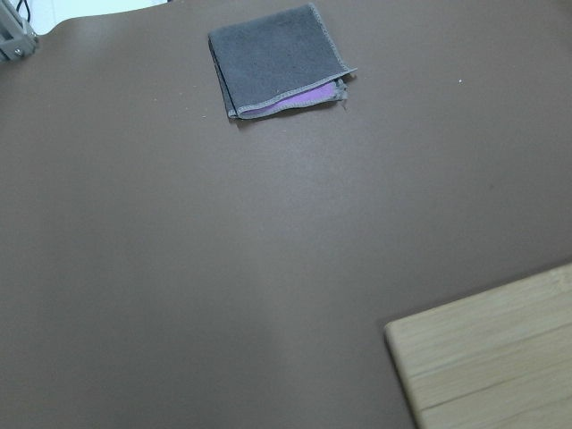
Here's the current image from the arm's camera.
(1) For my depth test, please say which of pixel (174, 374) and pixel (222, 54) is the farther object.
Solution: Pixel (222, 54).
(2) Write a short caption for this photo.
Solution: Folded cloth and wooden board on a table
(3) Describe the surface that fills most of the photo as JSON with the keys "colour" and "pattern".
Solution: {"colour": "brown", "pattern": "plain"}
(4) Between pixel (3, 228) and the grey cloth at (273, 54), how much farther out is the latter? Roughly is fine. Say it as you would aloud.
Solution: Six centimetres.
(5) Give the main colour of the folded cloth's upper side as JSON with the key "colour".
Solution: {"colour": "dark grey"}
